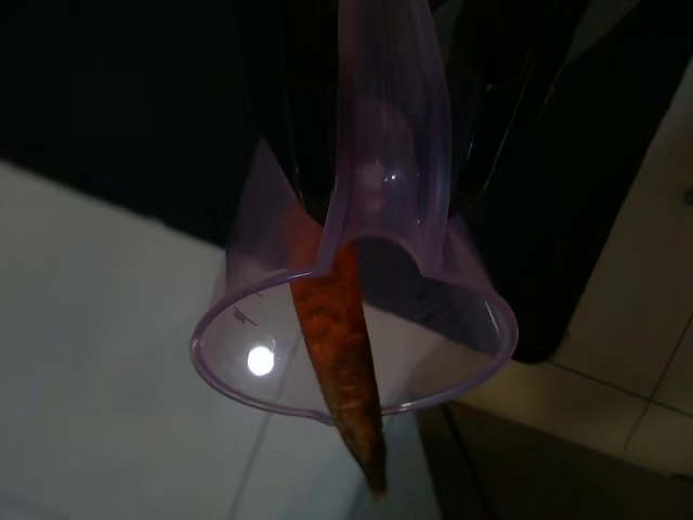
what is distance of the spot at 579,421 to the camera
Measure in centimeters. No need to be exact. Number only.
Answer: 77
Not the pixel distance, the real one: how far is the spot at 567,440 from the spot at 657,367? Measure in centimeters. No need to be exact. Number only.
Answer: 20
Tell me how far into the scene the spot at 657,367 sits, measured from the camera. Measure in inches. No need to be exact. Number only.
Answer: 30
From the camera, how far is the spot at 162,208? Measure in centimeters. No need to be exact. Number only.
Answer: 60
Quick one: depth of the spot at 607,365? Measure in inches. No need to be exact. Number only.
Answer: 30
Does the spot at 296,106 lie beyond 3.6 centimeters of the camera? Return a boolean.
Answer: true
